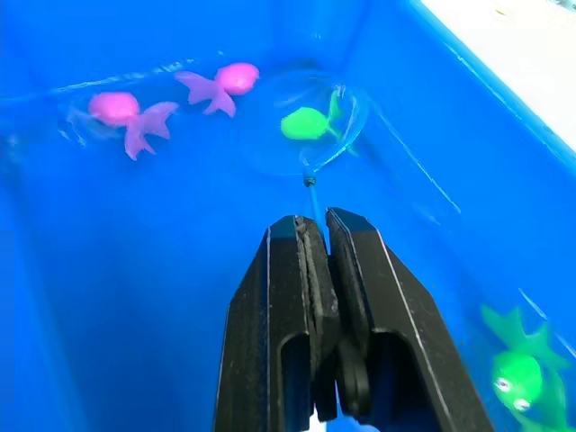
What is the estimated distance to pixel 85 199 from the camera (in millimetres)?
157

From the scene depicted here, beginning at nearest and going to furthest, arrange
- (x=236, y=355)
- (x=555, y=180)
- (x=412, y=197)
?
(x=236, y=355) < (x=555, y=180) < (x=412, y=197)

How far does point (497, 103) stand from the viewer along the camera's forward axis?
14.4 centimetres

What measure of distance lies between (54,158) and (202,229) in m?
0.080

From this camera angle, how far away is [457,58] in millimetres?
152

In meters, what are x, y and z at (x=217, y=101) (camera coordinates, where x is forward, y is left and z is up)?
(0.189, 0.038, 0.060)

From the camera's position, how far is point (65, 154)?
166 mm

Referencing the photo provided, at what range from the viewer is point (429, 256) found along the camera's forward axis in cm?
17.1

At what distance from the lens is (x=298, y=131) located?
7.22 inches

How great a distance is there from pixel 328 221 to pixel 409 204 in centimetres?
10.9

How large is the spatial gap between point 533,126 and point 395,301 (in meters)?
0.120

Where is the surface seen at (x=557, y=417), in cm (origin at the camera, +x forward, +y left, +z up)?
(13.5, -10.4, -7.9)

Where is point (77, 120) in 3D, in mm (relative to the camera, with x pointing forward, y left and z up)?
(174, 105, 46)

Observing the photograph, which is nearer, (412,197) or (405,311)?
(405,311)

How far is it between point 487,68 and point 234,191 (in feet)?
0.405

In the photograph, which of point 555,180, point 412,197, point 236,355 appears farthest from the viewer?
point 412,197

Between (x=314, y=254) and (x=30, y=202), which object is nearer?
(x=314, y=254)

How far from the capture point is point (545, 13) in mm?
380

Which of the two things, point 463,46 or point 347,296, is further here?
point 463,46

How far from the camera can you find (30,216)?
0.490ft

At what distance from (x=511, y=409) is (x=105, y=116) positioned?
22.0cm

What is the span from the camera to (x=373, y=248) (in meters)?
0.071

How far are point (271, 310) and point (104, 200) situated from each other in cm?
12.8
